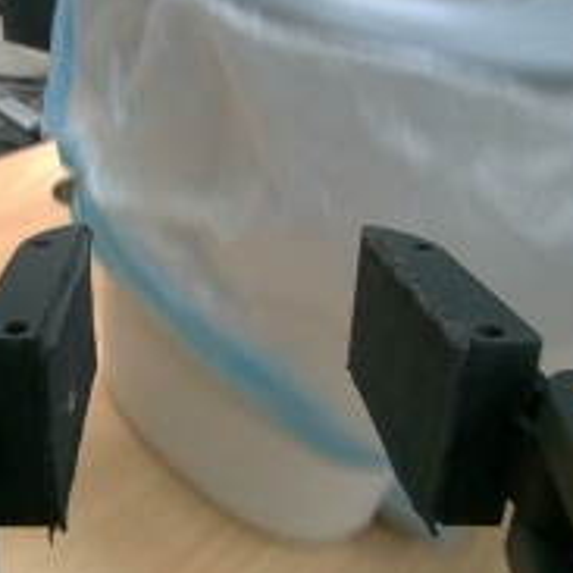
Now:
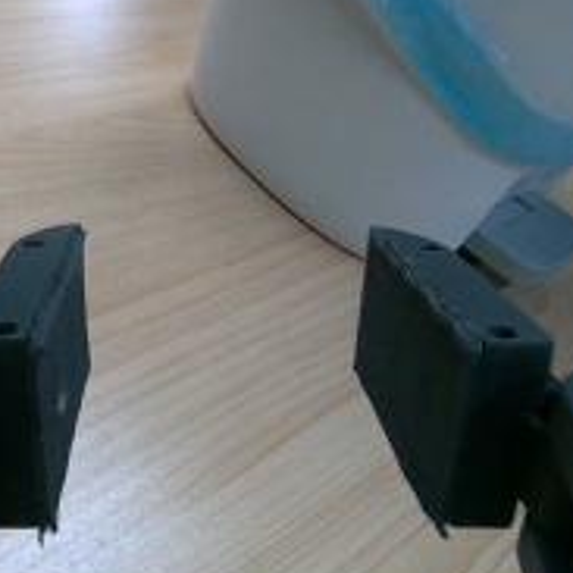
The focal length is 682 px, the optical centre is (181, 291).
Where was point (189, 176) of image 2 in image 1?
[111, 487]
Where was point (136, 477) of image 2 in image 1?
out of view
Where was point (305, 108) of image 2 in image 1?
[197, 426]
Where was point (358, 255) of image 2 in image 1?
[280, 539]
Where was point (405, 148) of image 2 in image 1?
[288, 468]
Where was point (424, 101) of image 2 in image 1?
[289, 439]
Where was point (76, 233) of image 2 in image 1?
on the gripper
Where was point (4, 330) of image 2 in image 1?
on the gripper
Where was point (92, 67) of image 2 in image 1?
hidden
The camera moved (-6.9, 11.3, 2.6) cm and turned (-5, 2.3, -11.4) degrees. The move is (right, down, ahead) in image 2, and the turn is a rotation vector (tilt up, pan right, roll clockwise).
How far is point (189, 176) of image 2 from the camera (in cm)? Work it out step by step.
Match in image 1: (111, 487)
Lens distortion: small
Corrected for the turn = (111, 487) rotated by (5, -2.3, 11.4) degrees = (54, 405)
Parallax in y = 405 - 176 = 229 px
Pixels from centre = 405 - 291 = 114 px
Depth = (focal length · move down - pixels from centre · move ahead) / parallax = (682 · 11.3 - 114 · 2.6) / 229 = (7706.6 - 296.4) / 229 = 7410.2 / 229 = 32.4 cm
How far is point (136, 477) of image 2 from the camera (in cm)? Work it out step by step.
Match in image 1: out of view, so can't triangulate
Estimated depth ≈ 20.8 cm
